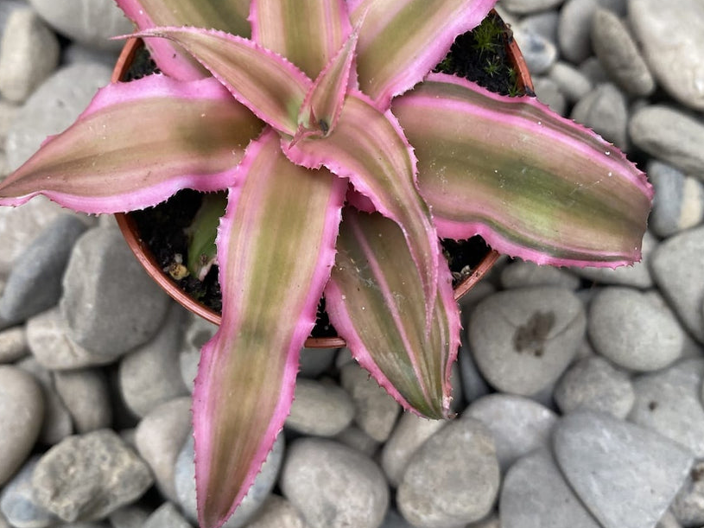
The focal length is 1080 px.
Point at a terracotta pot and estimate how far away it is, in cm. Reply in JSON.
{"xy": [205, 311], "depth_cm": 22.5}
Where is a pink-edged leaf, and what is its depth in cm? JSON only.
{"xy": [261, 318], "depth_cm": 19.8}
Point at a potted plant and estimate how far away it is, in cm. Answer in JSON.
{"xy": [320, 135], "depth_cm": 19.5}
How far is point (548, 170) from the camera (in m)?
0.208
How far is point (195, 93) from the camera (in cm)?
21.0
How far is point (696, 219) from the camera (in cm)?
28.9
